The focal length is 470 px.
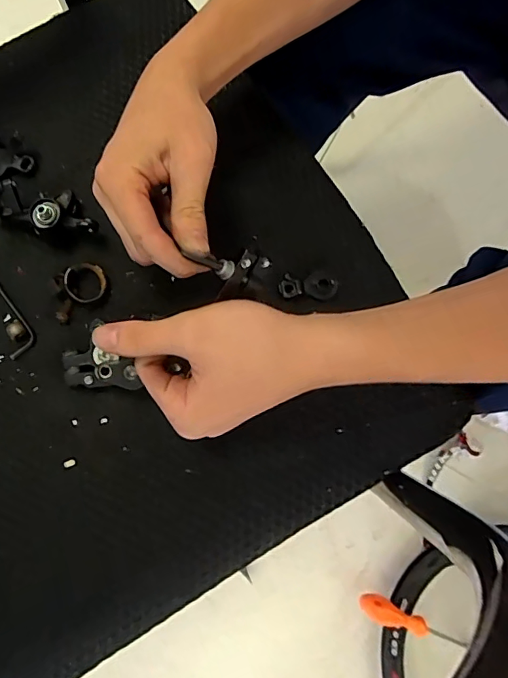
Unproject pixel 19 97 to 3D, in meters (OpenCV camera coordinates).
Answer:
(-0.194, -0.202, 0.332)

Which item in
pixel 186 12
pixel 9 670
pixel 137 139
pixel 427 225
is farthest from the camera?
pixel 427 225

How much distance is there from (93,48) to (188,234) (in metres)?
0.246

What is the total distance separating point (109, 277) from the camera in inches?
13.74

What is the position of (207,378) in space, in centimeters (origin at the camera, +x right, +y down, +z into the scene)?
(-2.7, 1.8, 25.3)

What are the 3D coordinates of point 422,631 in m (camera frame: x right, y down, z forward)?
(0.224, 0.404, 0.806)

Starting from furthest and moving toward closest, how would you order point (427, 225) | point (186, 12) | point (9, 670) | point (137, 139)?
point (427, 225)
point (186, 12)
point (9, 670)
point (137, 139)

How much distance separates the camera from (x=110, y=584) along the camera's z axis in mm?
334

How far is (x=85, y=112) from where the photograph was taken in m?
0.342

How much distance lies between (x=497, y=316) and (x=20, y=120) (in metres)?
0.358

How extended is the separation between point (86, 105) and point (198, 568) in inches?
14.26

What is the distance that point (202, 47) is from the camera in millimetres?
260

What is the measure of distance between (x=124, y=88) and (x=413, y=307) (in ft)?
0.926

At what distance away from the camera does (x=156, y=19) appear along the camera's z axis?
0.375 m

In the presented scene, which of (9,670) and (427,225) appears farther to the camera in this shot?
(427,225)

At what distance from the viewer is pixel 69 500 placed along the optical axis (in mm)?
330

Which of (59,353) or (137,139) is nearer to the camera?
(137,139)

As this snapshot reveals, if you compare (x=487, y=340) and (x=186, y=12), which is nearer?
(x=487, y=340)

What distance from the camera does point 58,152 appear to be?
1.126 feet

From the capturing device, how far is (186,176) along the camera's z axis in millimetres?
249

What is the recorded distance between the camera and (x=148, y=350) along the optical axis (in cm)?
25.6

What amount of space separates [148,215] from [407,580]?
76.7cm

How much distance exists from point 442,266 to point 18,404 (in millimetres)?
820
